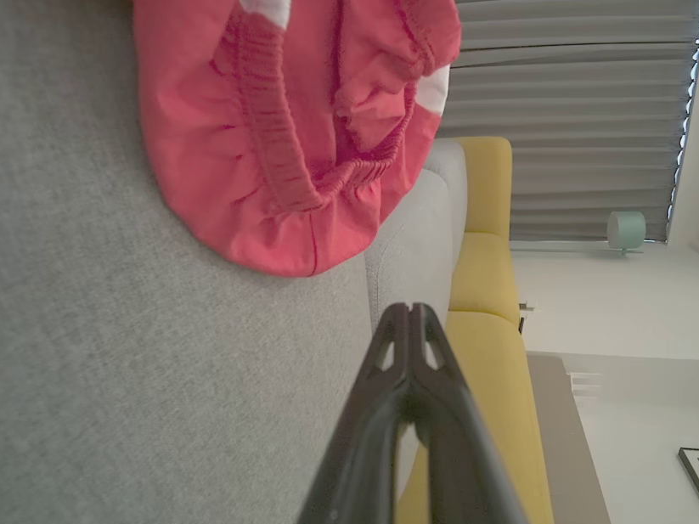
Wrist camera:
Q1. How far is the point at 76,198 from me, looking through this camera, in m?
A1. 0.12

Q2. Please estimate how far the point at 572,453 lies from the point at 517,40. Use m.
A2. 3.09

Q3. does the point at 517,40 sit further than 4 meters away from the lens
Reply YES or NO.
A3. NO.

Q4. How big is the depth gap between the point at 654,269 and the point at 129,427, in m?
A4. 2.61

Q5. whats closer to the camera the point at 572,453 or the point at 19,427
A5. point at 19,427

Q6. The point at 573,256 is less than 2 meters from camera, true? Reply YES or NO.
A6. NO.

